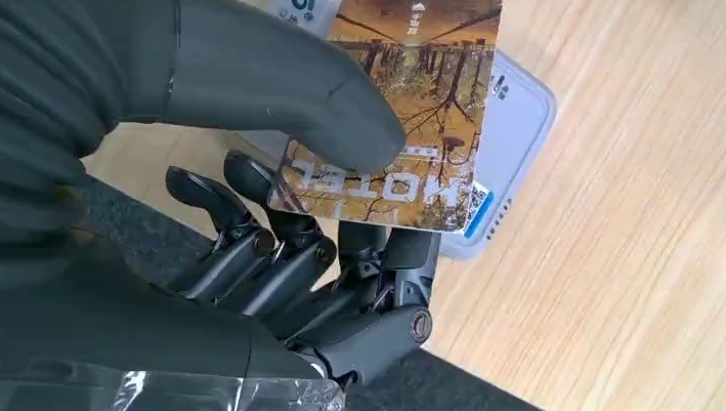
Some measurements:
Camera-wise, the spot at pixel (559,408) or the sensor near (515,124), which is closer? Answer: The sensor near (515,124)
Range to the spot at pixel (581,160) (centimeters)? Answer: 22.7 centimeters
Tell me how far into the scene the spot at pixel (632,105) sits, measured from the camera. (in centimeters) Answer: 22.9 centimeters
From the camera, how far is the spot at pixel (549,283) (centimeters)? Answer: 23.0 centimeters
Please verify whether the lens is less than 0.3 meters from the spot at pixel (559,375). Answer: Yes
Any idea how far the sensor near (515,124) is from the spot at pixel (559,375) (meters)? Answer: 0.144 meters
